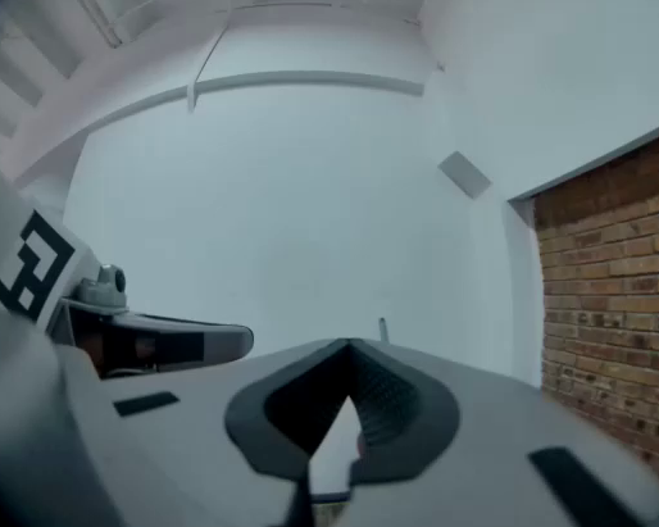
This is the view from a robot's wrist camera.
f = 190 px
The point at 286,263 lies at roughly 660mm from the camera.
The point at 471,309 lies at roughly 691mm from the camera.
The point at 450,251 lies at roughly 697mm from the camera.
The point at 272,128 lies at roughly 674mm from the camera.
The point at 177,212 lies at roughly 643mm from the camera.
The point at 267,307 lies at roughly 650mm from the camera.
